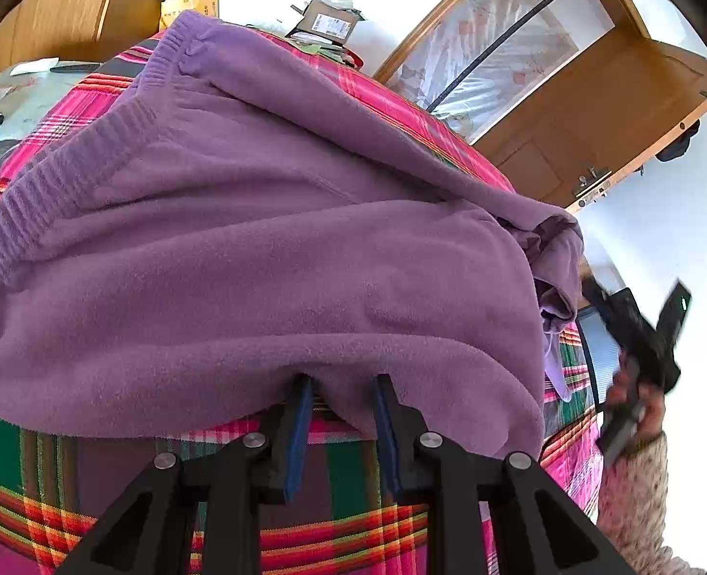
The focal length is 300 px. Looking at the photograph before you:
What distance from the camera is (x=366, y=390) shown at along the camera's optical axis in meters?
0.12

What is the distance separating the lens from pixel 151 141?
10.9cm

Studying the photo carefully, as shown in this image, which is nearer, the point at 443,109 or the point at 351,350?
the point at 351,350

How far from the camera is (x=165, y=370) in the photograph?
0.277ft

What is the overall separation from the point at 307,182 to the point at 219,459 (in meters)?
0.15

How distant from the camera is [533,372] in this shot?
0.512 ft

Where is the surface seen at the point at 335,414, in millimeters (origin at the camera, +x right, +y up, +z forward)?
(-8, -57, 126)

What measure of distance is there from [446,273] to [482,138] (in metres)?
1.88

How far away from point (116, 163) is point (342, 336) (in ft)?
0.43

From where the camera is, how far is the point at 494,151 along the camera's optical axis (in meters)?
1.44

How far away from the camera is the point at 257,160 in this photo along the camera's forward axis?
14.4 cm

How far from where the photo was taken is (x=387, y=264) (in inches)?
6.06

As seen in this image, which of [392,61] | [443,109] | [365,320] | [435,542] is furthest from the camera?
[443,109]

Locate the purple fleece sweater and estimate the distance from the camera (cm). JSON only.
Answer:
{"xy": [259, 265], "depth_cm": 12.0}

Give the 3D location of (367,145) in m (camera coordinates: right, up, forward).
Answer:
(0.010, 0.100, 0.191)

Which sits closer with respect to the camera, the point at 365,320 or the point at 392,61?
the point at 365,320

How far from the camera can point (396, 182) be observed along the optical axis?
21.1 cm

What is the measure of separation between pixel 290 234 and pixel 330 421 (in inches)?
3.38
